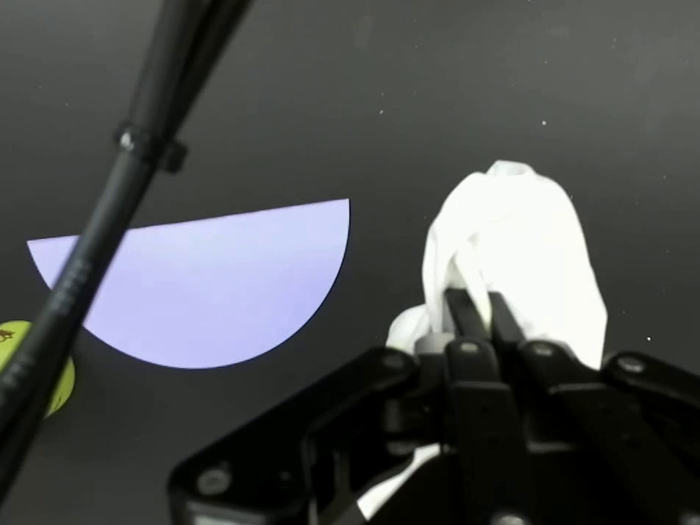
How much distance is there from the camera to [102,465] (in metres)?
0.48

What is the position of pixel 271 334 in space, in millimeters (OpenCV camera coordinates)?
(-64, 59, 446)

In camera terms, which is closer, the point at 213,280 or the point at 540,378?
the point at 540,378

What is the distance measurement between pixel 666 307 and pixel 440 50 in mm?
267

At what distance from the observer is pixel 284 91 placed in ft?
1.35

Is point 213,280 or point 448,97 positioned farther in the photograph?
point 213,280

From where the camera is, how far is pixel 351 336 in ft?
1.45

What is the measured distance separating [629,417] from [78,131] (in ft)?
1.45

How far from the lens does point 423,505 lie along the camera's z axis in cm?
8.2

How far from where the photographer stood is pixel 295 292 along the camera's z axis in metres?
0.44

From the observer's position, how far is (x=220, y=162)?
42.4 cm

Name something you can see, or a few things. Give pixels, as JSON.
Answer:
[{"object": "tie", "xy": [150, 149]}]

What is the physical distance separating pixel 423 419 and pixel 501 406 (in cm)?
2.9

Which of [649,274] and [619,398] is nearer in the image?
[619,398]

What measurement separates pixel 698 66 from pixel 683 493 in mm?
413

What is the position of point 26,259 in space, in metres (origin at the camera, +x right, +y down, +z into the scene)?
(-0.261, -0.003, 0.453)

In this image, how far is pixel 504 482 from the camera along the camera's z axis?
0.249ft

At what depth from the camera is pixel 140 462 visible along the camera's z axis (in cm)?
48.1
